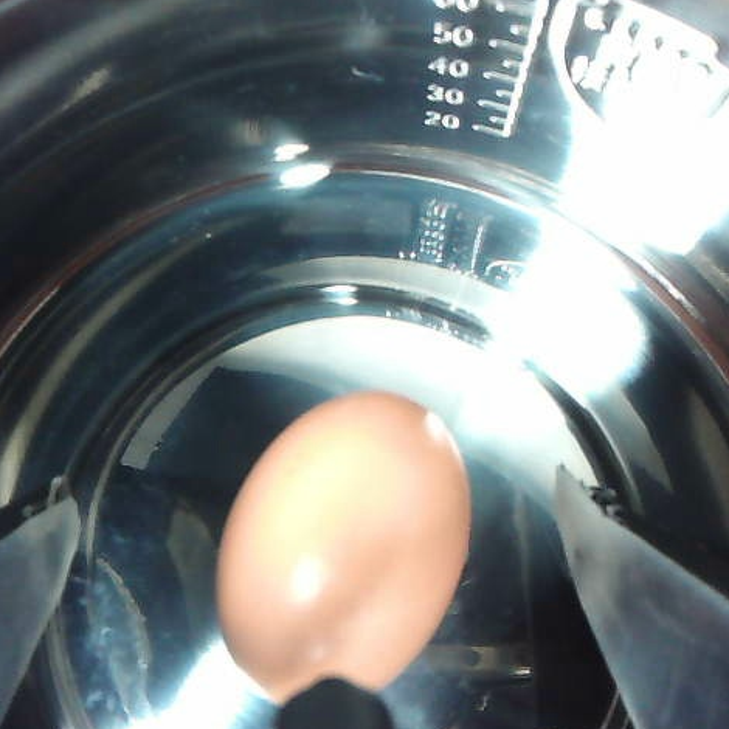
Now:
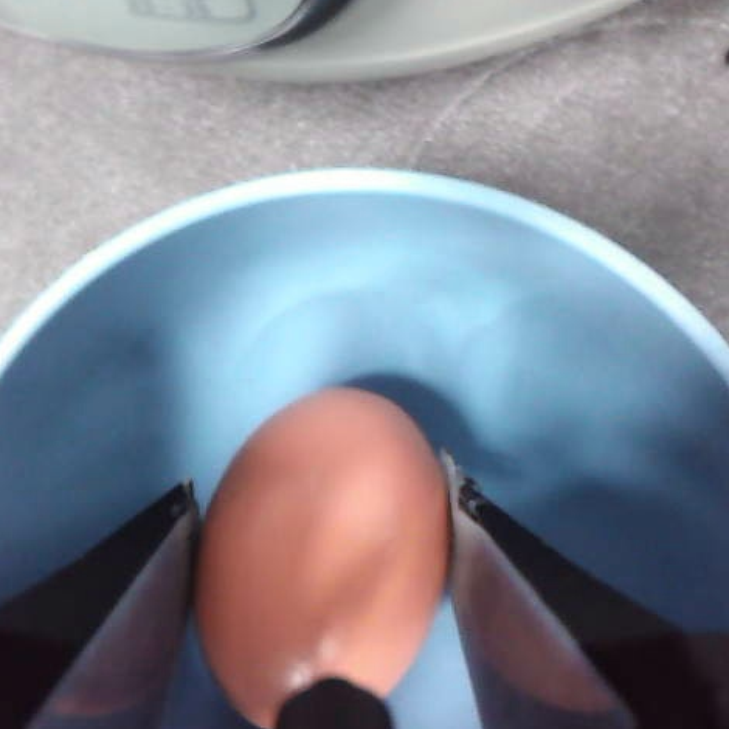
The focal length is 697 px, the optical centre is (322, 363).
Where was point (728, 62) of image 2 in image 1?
out of view
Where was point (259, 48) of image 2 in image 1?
out of view
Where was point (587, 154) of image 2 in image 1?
out of view
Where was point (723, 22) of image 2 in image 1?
out of view
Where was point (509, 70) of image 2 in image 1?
out of view
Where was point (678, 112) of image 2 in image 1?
out of view
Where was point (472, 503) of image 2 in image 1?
on the gripper
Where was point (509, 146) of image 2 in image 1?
out of view
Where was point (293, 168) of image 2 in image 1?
out of view
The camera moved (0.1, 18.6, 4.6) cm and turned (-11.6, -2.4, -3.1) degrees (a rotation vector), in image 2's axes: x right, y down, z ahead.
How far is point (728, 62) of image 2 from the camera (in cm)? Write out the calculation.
In image 1: out of view, so can't triangulate
Estimated depth ≈ 14.4 cm
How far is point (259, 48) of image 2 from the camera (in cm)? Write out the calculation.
In image 1: out of view, so can't triangulate
Estimated depth ≈ 10.1 cm
